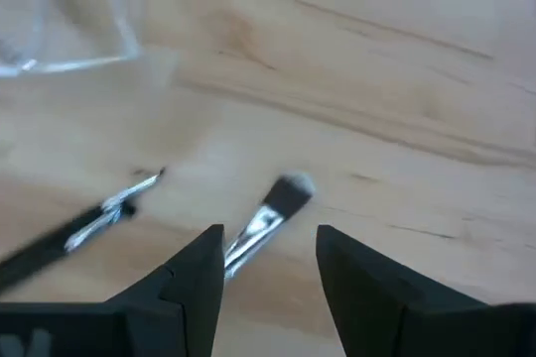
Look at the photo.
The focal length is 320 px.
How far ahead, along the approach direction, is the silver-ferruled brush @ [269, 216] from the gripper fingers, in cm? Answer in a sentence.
Counting only the direction the gripper points, the silver-ferruled brush @ [269, 216] is ahead of the jaw tips by 5.8 cm.
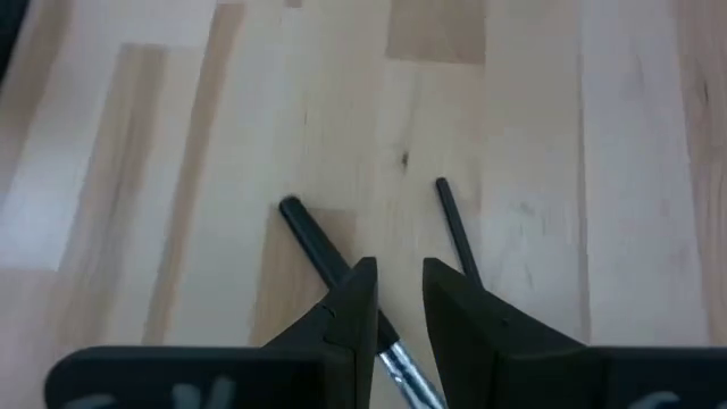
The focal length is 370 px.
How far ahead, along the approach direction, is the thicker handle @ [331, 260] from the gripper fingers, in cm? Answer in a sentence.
Counting only the direction the gripper points, the thicker handle @ [331, 260] is ahead of the jaw tips by 3.1 cm.
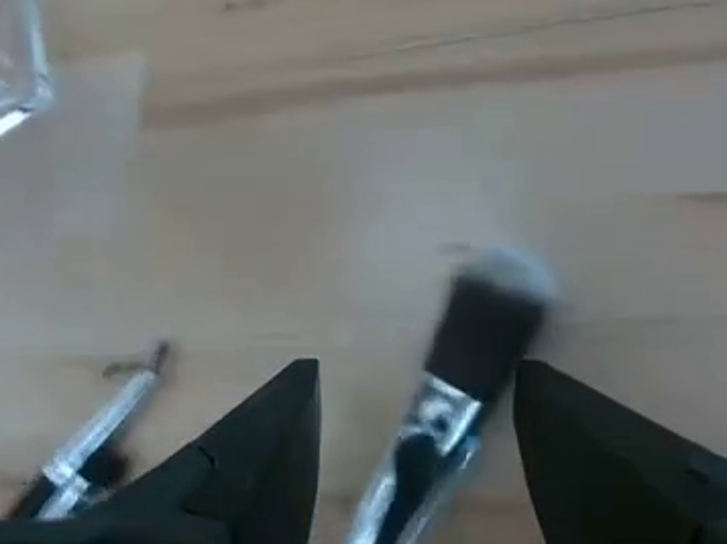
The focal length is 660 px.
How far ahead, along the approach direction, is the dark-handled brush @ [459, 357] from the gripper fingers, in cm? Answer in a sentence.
Counting only the direction the gripper points, the dark-handled brush @ [459, 357] is ahead of the jaw tips by 1.3 cm.
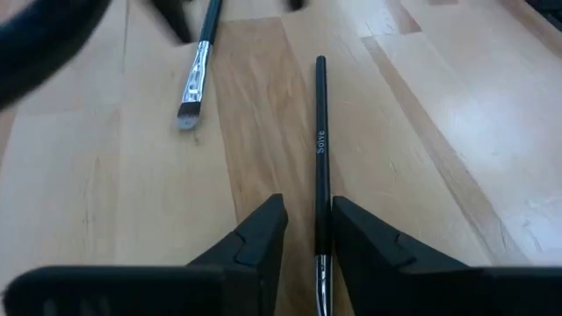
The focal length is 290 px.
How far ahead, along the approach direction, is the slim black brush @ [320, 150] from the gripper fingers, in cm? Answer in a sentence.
Counting only the direction the gripper points, the slim black brush @ [320, 150] is ahead of the jaw tips by 1.0 cm.
